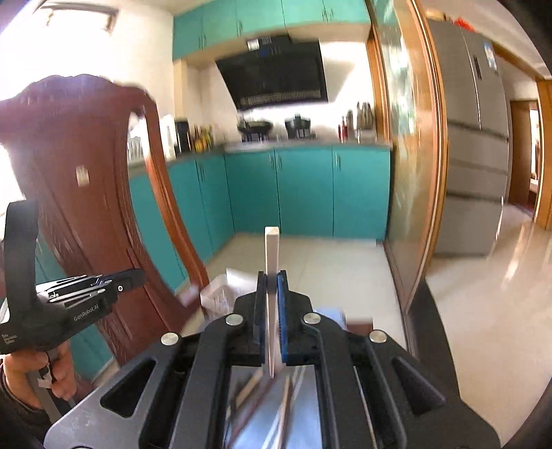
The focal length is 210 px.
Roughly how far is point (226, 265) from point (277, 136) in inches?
47.71

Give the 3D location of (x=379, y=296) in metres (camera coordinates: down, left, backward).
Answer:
(0.399, -0.607, -1.056)

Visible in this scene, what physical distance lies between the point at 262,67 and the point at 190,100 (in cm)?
81.0

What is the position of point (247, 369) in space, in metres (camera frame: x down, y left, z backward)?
(0.294, 0.053, -0.363)

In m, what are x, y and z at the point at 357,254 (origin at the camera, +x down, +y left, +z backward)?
(0.208, -0.616, -1.462)

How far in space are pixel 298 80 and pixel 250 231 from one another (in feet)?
4.452

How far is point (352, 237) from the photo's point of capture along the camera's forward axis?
5.091 feet

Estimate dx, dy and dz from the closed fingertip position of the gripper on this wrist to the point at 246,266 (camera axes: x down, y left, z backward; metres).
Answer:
(0.245, 0.185, -1.313)

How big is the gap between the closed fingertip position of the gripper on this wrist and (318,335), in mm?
64

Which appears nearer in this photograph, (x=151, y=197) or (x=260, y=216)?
(x=151, y=197)

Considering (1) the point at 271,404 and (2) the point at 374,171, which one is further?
(2) the point at 374,171

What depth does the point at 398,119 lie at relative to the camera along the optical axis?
1.069 metres

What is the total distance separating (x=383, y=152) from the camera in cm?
123.7

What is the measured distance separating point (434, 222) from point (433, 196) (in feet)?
0.346

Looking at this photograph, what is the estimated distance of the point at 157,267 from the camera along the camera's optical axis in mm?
1042

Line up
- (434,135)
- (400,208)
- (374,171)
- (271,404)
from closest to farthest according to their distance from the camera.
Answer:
(271,404) < (434,135) < (400,208) < (374,171)

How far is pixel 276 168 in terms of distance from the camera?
59.06 inches

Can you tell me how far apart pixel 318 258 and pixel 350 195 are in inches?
19.68

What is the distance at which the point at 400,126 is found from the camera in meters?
1.042

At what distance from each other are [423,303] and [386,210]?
28.38 inches

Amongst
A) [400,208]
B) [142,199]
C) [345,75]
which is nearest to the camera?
[142,199]

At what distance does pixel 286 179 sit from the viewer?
1.518 meters

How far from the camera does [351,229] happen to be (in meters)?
1.530

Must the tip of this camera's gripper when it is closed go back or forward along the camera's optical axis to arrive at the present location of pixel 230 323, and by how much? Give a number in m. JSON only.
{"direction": "back", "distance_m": 0.057}

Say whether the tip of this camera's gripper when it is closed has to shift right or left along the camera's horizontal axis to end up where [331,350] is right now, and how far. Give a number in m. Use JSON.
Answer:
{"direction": "right", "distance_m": 0.018}

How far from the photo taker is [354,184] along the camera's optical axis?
1.390 m

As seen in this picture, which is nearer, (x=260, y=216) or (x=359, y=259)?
(x=359, y=259)
